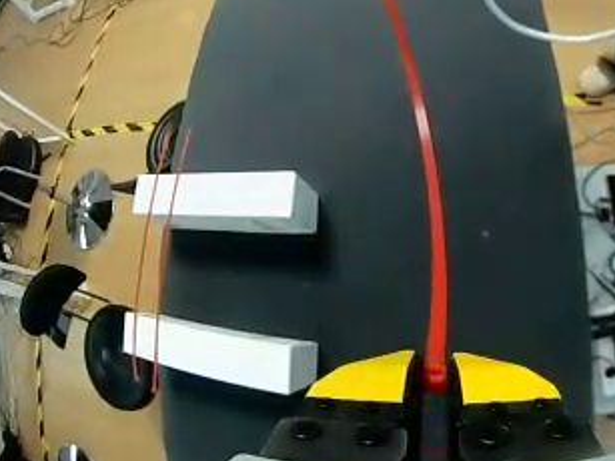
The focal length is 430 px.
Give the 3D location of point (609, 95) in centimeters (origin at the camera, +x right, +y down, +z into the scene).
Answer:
(110.9, -49.8, 122.8)

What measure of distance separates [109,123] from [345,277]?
6.026ft

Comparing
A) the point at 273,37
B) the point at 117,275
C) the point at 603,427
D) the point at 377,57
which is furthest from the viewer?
the point at 117,275

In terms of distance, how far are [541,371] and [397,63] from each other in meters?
0.547

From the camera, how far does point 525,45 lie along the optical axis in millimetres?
605

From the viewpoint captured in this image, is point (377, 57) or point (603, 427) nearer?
point (377, 57)

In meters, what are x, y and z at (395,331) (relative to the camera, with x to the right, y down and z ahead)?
(0.119, 0.145, 0.585)

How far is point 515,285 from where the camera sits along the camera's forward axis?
1.782 feet

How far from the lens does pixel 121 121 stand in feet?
6.390

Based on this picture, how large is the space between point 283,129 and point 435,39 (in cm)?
30.8

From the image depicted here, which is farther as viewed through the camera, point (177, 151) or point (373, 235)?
point (177, 151)

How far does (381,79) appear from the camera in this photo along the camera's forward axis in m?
0.674

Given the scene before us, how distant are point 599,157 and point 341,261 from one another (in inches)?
45.54

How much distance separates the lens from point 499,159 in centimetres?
58.4

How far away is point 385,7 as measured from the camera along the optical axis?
70.5 cm

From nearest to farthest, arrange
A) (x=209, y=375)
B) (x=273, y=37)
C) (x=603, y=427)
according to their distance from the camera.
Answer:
(x=209, y=375)
(x=273, y=37)
(x=603, y=427)

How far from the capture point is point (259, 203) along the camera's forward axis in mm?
570

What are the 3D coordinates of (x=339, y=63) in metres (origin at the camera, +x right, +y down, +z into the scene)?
(0.047, -0.291, 0.706)

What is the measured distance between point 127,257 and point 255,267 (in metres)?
1.308

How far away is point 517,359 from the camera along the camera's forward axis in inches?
20.55

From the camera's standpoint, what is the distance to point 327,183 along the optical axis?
0.663m

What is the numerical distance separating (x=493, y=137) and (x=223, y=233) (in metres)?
0.464

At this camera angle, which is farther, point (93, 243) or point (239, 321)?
point (93, 243)
